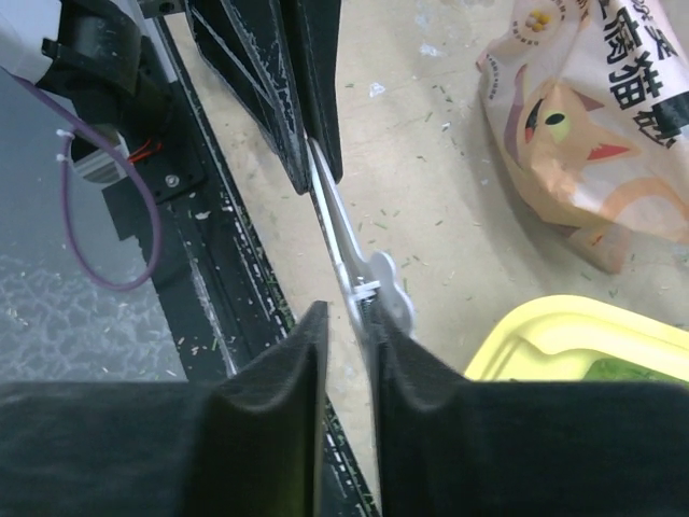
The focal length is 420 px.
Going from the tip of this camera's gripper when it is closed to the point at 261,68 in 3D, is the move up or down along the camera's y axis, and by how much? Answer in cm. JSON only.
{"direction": "up", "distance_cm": 8.2}

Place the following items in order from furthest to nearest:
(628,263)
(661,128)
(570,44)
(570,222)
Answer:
(628,263)
(570,222)
(570,44)
(661,128)

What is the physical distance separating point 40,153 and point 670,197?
2.012 ft

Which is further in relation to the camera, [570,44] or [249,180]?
[249,180]

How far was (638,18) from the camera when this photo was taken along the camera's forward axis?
0.795 feet

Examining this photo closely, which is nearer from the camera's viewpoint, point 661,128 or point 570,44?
point 661,128

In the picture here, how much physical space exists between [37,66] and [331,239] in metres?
0.309

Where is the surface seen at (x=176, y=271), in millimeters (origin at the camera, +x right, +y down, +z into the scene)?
(-184, 8, 440)

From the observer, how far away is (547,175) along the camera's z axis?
31.9 centimetres

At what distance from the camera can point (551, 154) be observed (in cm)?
31.4

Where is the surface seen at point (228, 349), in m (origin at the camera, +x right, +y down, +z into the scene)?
(-0.123, 0.085, 0.423)

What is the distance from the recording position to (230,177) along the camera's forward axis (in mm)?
456

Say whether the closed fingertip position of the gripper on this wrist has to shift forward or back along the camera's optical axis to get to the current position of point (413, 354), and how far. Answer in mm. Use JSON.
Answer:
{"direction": "back", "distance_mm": 55}

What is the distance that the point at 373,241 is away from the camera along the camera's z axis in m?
0.425

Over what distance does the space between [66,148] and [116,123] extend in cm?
12.6

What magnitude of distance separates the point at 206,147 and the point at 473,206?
0.292 meters

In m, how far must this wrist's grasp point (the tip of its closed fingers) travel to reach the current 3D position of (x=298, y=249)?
0.291

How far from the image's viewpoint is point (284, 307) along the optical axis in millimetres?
427

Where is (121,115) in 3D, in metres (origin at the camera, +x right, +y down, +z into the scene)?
(-0.217, -0.140, 0.395)

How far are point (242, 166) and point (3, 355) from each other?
0.330 meters

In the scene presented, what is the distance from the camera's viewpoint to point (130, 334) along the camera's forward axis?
0.437 metres

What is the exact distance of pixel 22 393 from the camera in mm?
35

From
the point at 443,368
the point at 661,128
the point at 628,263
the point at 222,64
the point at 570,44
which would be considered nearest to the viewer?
the point at 443,368

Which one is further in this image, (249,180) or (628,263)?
(249,180)

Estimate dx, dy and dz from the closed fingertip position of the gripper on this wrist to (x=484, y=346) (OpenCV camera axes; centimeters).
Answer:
(10.2, 4.6, 17.0)

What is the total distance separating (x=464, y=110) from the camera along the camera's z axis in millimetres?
432

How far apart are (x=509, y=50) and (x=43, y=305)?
20.61 inches
